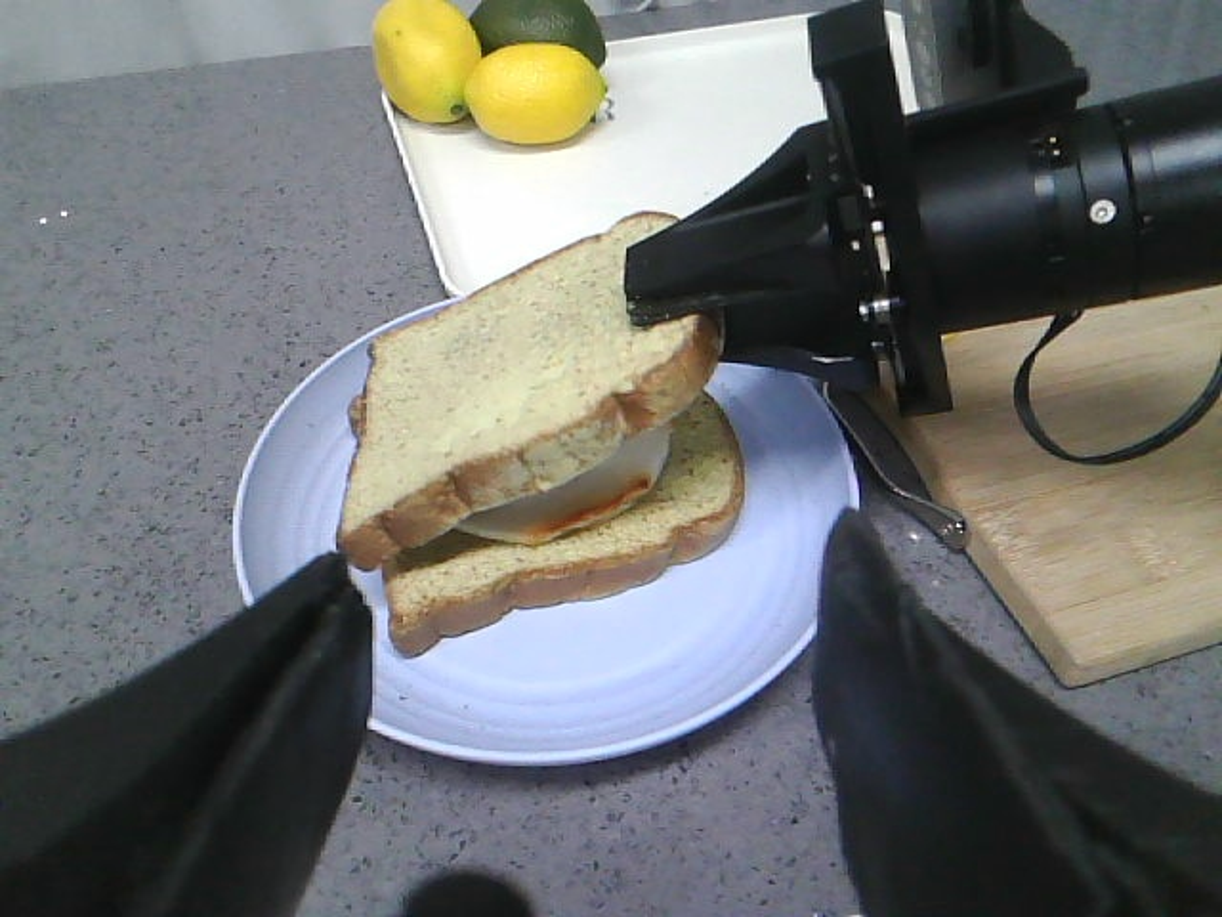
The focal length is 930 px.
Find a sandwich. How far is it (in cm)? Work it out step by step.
Pixel: (545, 459)
Endpoints: (341, 526), (714, 366)
Span in the image = sqrt((714 - 341)^2 + (526 - 366)^2) = 406 px
Actual span: about 13.0 cm
Distance from the camera = focal length * actual span / span in the image = 930 * 13.0 / 406 = 29.8 cm
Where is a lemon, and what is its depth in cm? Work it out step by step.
Pixel: (426, 46)
Endpoints: (375, 62), (478, 62)
Span in the image = 478 - 375 = 103 px
Actual span: about 6.5 cm
Distance from the camera = focal length * actual span / span in the image = 930 * 6.5 / 103 = 58.7 cm
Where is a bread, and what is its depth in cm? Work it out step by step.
Pixel: (455, 583)
Endpoints: (392, 636), (739, 455)
Span in the image = sqrt((739 - 392)^2 + (636 - 455)^2) = 391 px
Actual span: about 14.1 cm
Distance from the camera = focal length * actual span / span in the image = 930 * 14.1 / 391 = 33.5 cm
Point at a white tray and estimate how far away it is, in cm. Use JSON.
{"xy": [711, 100], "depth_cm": 61.0}
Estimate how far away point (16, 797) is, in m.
0.064
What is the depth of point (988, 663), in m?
0.086
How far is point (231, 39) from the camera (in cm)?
65.4
